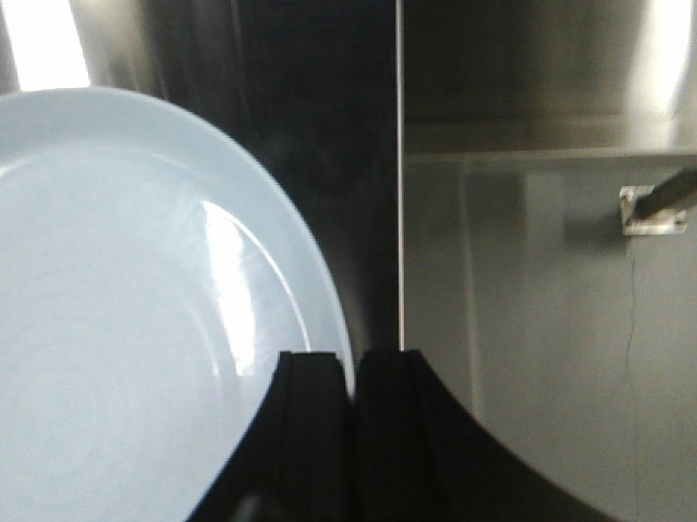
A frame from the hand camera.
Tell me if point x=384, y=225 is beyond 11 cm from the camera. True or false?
true
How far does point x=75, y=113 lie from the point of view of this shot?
From where the picture was taken, point x=75, y=113 is about 17.2 cm away.
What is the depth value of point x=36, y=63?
In this image, the depth of point x=36, y=63 is roughly 20.4 cm.
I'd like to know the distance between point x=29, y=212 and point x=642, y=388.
Going straight from point x=29, y=212 to point x=642, y=388 covers 95.7 cm.
